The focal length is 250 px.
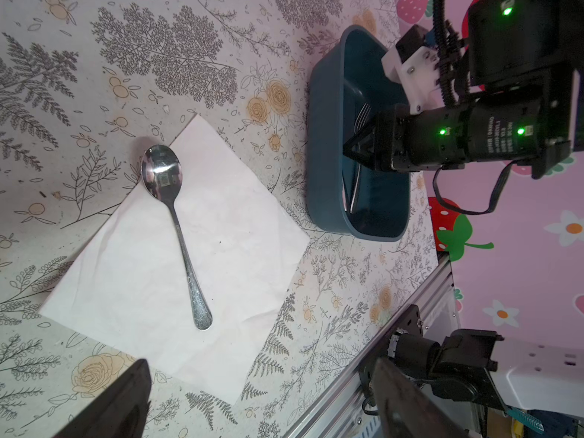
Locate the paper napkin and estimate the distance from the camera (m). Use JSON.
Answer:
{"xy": [233, 234], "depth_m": 0.261}

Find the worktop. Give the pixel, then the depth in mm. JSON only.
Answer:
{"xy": [32, 363], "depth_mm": 149}

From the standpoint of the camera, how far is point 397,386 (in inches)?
3.13

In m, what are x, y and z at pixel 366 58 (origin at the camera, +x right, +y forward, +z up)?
(0.100, 0.372, 0.209)

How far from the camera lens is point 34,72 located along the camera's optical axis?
0.529ft

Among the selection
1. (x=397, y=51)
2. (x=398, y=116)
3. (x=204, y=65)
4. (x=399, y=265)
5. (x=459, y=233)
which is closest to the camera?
(x=204, y=65)

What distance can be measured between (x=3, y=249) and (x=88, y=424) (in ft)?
0.550

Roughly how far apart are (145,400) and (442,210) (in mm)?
699

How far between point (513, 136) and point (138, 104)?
318mm

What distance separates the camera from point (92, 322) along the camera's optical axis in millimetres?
164

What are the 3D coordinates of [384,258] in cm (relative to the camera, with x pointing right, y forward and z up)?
(16.0, 46.3, -6.8)

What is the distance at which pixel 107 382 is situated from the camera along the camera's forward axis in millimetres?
178

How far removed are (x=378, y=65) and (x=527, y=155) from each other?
22.8cm

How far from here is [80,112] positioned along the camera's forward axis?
0.583 ft

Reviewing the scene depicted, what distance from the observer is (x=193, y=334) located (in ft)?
0.738

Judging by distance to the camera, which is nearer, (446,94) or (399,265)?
(446,94)

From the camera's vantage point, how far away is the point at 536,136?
8.80 inches

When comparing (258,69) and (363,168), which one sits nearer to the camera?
(258,69)

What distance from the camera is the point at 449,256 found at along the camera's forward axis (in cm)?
66.2
